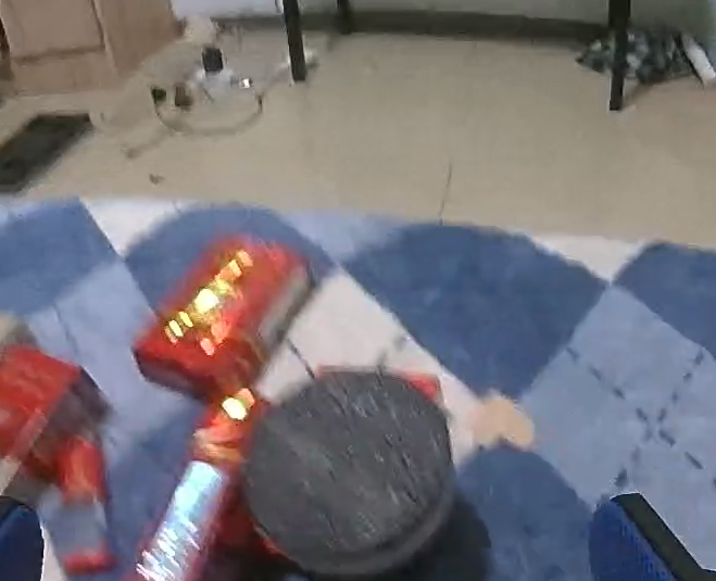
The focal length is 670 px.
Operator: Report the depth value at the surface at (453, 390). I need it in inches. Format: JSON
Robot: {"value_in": 12.2}
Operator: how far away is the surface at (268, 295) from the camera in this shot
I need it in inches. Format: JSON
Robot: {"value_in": 13.7}
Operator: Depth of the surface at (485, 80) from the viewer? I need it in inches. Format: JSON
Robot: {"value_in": 63.3}
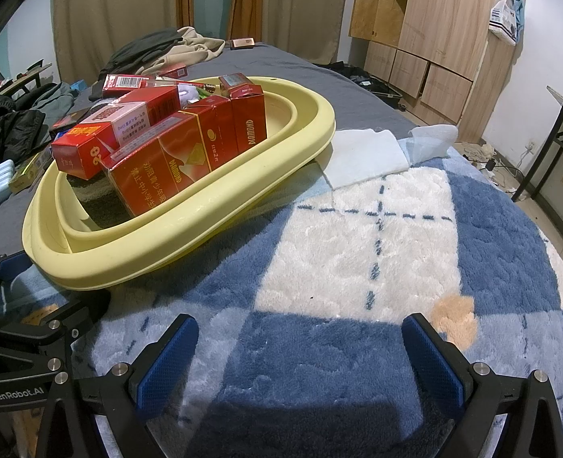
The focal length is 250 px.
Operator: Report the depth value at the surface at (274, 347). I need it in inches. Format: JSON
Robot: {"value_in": 3.5}
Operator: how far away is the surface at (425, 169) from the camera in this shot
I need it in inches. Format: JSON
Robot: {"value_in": 6.5}
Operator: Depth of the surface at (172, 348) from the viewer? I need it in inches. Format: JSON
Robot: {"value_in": 3.0}
